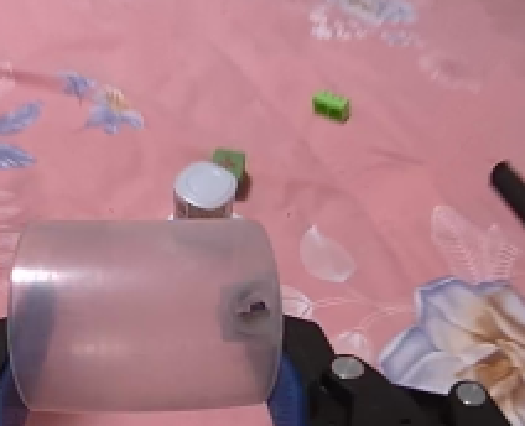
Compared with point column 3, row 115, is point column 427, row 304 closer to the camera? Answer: Yes.
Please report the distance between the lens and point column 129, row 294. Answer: 0.085 m.
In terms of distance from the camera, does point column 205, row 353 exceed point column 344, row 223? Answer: No.
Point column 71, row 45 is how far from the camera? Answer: 0.549 m.
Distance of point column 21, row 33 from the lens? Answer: 0.562 m.
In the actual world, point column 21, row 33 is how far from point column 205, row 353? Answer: 0.665 m.
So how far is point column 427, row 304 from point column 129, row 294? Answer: 0.332 m.
